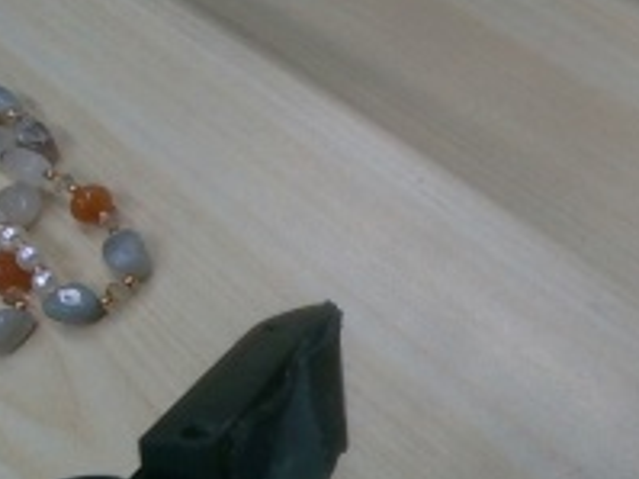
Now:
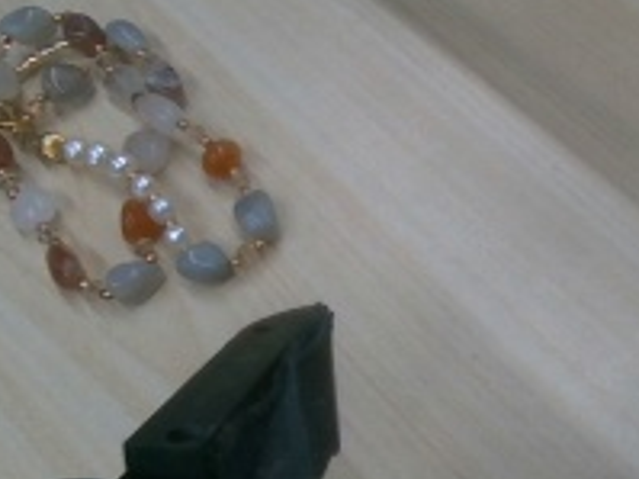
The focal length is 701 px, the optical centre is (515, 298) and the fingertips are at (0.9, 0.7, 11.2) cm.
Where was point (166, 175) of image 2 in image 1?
[39, 226]
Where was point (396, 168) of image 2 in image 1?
[267, 197]
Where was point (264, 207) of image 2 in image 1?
[133, 244]
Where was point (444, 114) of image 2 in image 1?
[313, 141]
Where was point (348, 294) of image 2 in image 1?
[221, 320]
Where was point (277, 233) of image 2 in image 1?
[149, 268]
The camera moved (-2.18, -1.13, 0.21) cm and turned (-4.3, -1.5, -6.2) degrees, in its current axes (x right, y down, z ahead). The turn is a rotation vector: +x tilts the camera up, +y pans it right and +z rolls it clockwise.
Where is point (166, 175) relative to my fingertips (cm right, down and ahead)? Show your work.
Match in image 1: (39, 226)
Lens distortion: small
Corrected for the turn = (39, 226) rotated by (4.3, 1.5, 6.2) degrees = (73, 124)
Disparity in x = 73 − 166 = -93 px
Pixels from centre = 73 − 515 = -442 px
Depth = (focal length × move right − pixels from centre × move ahead) ÷ disparity = (701 × (-2.18) − (-442) × 0.21) ÷ (-93) = (-1528.18 − (-92.82)) ÷ (-93) = -1435.36 ÷ (-93) = 15.4 cm
Right of the camera = (x − centre x) × depth ÷ focal length = (166 − 515) × 15.4 ÷ 701 = -7.7 cm
Down from the camera = (y − centre y) × depth ÷ focal length = (175 − 298) × 15.4 ÷ 701 = -2.7 cm
From the fingertips = (right, down, depth) − fingertips = (-7.7, -2.7, 15.4) − (0.9, 0.7, 11.2) = (-8.6, -3.4, 4.2) cm
Between the fingers? no
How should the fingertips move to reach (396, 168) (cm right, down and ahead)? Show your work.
Match in image 1: (267, 197)
Lens distortion: small
Corrected for the turn = (267, 197) rotated by (4.3, 1.5, 6.2) degrees = (299, 118)
Disparity in x = 299 − 396 = -97 px
Pixels from centre = 299 − 515 = -216 px
Depth = (focal length × move right − pixels from centre × move ahead) ÷ disparity = (701 × (-2.18) − (-216) × 0.21) ÷ (-97) = (-1528.18 − (-45.36)) ÷ (-97) = -1482.82 ÷ (-97) = 15.3 cm
Right of the camera = (x − centre x) × depth ÷ focal length = (396 − 515) × 15.3 ÷ 701 = -2.6 cm
Down from the camera = (y − centre y) × depth ÷ focal length = (168 − 298) × 15.3 ÷ 701 = -2.8 cm
From the fingertips = (right, down, depth) − fingertips = (-2.6, -2.8, 15.3) − (0.9, 0.7, 11.2) = (-3.5, -3.5, 4.1) cm
Between the fingers? no
